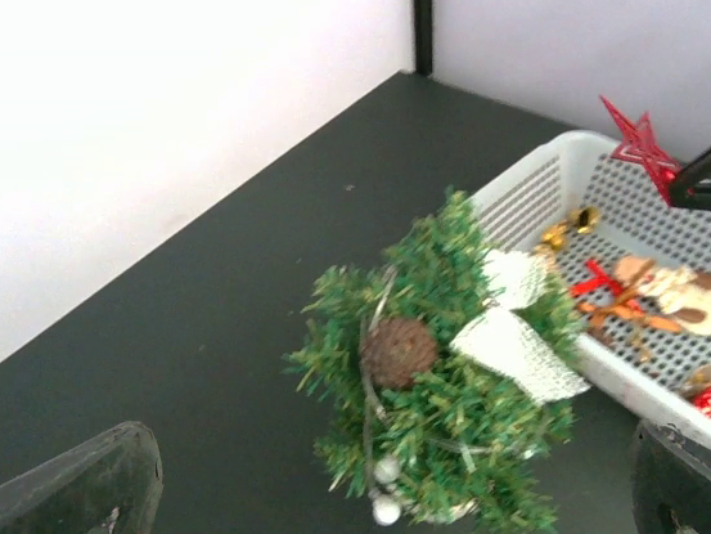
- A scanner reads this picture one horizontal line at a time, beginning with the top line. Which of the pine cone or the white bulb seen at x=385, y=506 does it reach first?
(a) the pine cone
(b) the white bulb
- (a)
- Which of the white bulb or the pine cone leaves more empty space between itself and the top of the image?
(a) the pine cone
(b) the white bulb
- (b)
